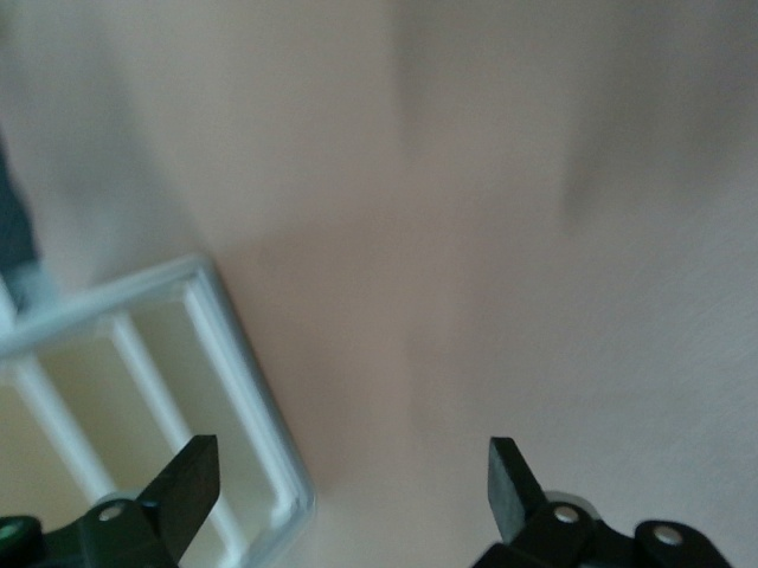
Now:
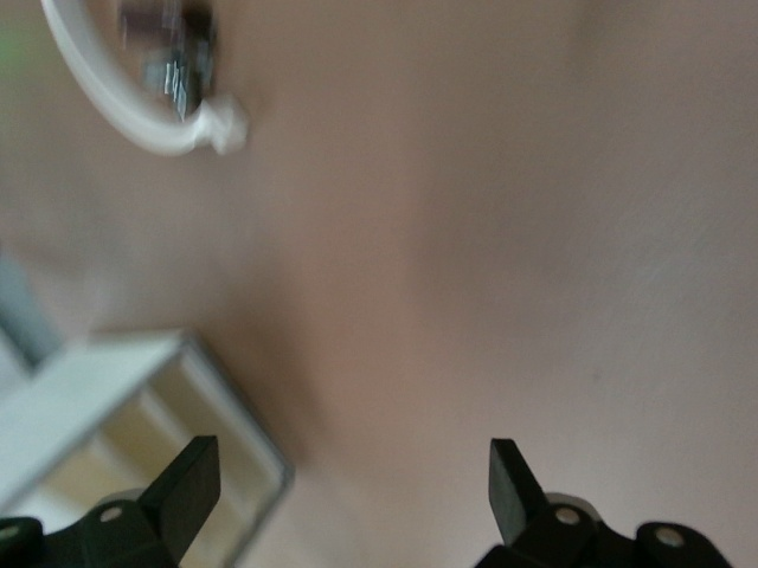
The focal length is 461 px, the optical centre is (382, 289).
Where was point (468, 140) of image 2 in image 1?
out of view
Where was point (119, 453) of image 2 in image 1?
[66, 403]
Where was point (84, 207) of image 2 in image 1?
[100, 70]
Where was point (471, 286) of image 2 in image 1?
out of view
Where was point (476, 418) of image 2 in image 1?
[687, 371]
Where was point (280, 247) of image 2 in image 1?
[362, 50]
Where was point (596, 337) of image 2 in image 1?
out of view
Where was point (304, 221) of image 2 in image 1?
out of view
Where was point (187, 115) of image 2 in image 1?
out of view
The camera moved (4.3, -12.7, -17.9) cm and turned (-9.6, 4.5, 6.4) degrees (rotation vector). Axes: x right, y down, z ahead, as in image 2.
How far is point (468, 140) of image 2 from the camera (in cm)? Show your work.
In image 1: out of view, so can't triangulate
Estimated depth ≈ 26.2 cm
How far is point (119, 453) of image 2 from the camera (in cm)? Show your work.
In image 1: (66, 403)
Lens distortion: small
Corrected for the turn = (66, 403) rotated by (9.6, -4.5, -6.4) degrees = (33, 365)
Shift in y = 365 - 453 = -88 px
Pixels from centre = 365 - 289 = 76 px
Depth = (focal length * move down - pixels from centre * move ahead) / shift = (461 * (-12.7) - 76 * (-17.9)) / (-88) = (-5854.7 - (-1360.4)) / (-88) = -4494.3 / (-88) = 51.1 cm
